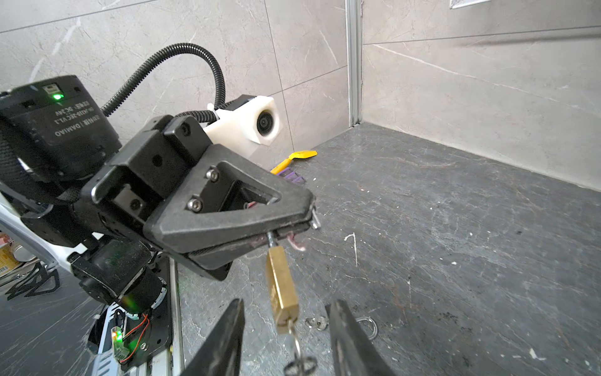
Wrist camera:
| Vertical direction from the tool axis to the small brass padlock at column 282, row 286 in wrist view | up |
